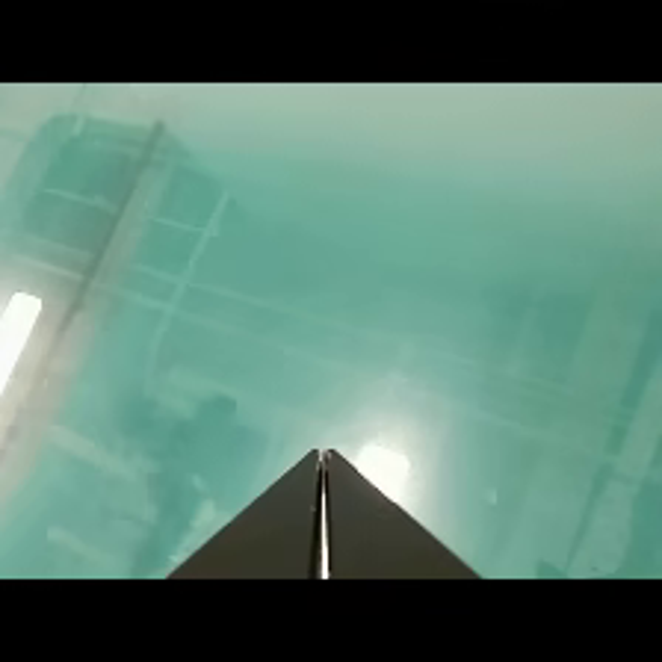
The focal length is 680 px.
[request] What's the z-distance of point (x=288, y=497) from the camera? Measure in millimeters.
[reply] 136 mm
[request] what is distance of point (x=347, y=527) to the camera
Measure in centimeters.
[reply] 13.3 cm
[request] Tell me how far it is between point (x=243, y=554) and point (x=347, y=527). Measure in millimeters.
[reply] 29 mm
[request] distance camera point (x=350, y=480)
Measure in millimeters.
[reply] 148 mm
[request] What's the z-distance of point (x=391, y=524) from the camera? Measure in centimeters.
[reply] 12.4 cm
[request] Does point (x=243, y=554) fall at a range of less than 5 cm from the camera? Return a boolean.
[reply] False
